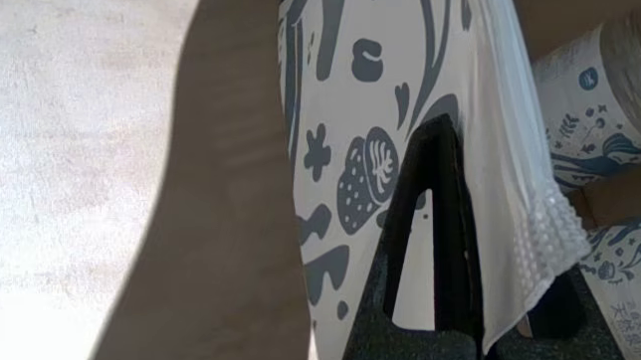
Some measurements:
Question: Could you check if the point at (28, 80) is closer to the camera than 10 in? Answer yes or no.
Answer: Yes

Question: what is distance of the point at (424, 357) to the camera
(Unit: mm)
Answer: 75 mm

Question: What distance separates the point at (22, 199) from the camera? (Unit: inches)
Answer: 7.9 in

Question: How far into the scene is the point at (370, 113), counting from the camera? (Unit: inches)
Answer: 6.0 in

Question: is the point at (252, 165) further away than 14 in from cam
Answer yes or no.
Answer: No

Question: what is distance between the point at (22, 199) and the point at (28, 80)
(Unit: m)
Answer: 0.039 m

